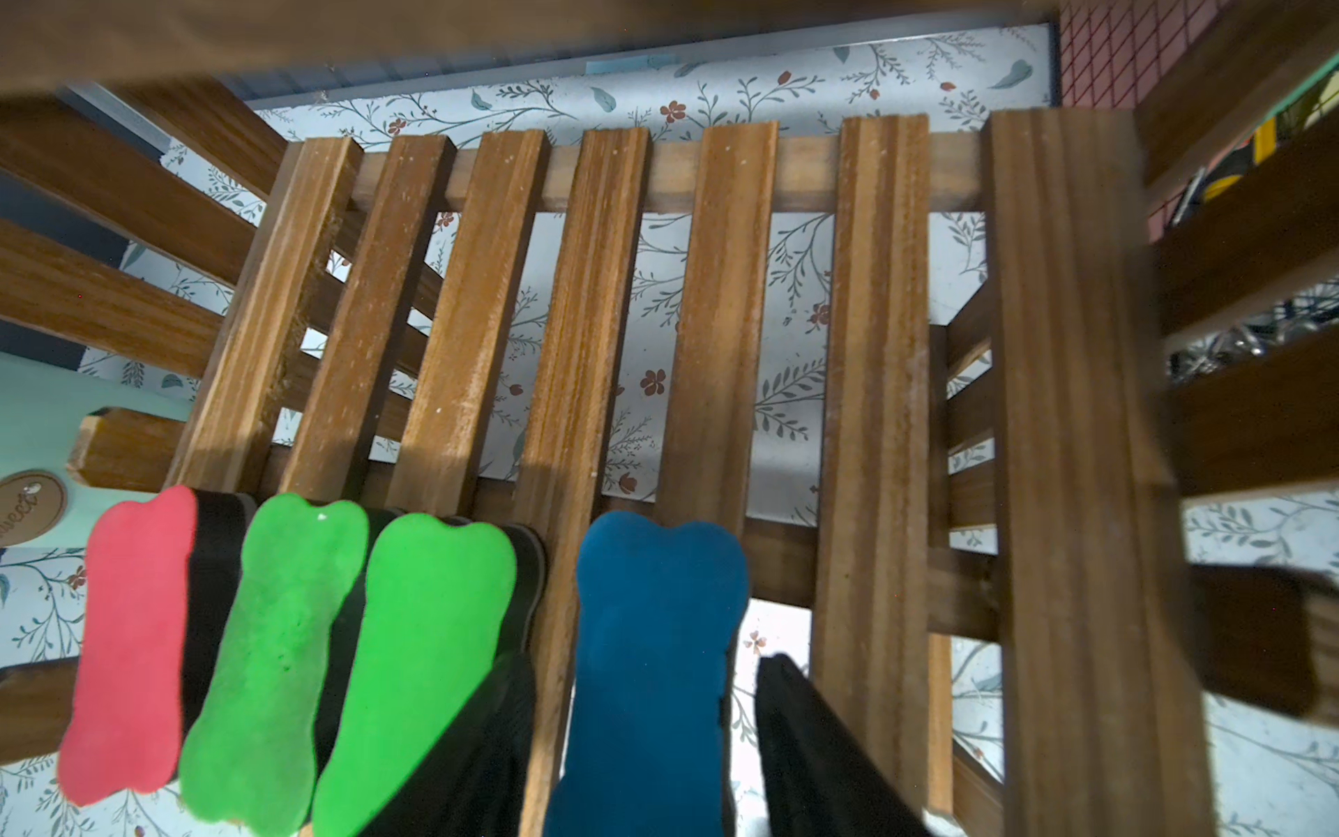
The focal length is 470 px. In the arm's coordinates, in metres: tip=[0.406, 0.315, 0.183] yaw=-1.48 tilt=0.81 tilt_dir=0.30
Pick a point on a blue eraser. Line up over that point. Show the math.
Blue eraser: at (657, 616)
Spot straight below the gripper: (651, 677)
Error right in the image ≈ 0.002 m
Error up in the image ≈ 0.011 m
Image right, in the arm's axes = (cos(yaw), sin(yaw)) = (cos(-1.48), sin(-1.48)) = (0.091, -0.996)
Image up, in the arm's axes = (-sin(yaw), cos(yaw)) = (0.996, 0.091)
Move = error right * image right + error up * image up = 0.002 * (0.091, -0.996) + 0.011 * (0.996, 0.091) = (0.011, -0.001) m
Goal = tip + move = (0.406, 0.315) + (0.011, -0.001) = (0.417, 0.314) m
Length of the move = sqrt(0.011^2 + (-0.001)^2) = 0.011 m
Lined up before moving (within 0.02 m)? 0.011 < 0.02, so yes
